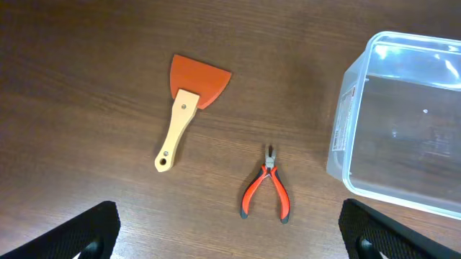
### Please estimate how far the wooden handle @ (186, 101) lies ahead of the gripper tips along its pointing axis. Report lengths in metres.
~0.270 metres.

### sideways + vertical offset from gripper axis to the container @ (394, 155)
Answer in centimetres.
Right: 24.0 centimetres, down: 11.0 centimetres.

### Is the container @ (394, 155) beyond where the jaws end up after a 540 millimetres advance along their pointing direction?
No.

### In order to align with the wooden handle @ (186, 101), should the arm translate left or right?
Left.

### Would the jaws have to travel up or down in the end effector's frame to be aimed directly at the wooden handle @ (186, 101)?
Down.

